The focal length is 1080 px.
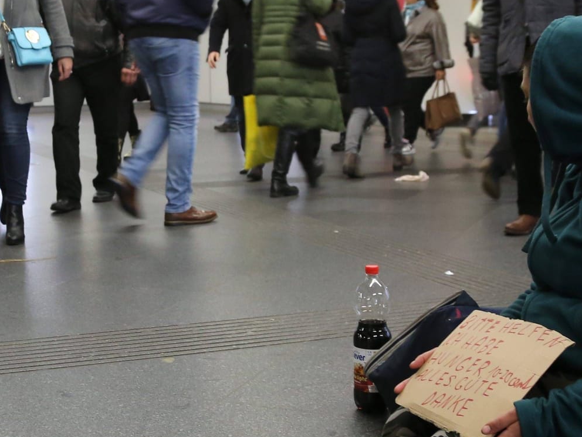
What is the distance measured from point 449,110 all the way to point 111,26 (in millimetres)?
4204

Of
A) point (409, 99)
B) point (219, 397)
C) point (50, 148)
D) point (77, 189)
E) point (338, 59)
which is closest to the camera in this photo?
point (219, 397)

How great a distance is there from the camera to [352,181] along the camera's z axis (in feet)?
29.0

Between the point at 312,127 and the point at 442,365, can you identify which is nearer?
the point at 442,365

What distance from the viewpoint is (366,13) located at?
9221 millimetres

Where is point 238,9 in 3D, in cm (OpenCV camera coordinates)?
(-45, -181, 932)

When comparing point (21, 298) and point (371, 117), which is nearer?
point (21, 298)

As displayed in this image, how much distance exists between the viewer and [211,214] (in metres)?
6.64

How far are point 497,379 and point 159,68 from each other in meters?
4.35

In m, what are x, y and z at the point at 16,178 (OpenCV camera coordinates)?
(-1.51, -0.22, 5.88)

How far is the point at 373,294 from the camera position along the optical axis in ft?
12.2

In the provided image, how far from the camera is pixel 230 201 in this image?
7.60m

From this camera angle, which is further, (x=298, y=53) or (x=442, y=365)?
(x=298, y=53)

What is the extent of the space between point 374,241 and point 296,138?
2.14m

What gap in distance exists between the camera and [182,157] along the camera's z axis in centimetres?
637

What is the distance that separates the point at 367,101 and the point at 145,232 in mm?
3470

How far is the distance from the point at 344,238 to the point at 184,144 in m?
1.12

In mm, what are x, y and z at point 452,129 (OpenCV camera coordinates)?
(2300, -1279, 15742)

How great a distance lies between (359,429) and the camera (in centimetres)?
295

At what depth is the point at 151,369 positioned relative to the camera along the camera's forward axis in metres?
3.50

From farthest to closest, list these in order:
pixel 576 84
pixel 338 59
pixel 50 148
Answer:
pixel 50 148 > pixel 338 59 > pixel 576 84

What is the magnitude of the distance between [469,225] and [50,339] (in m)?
3.29

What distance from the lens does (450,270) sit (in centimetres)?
514
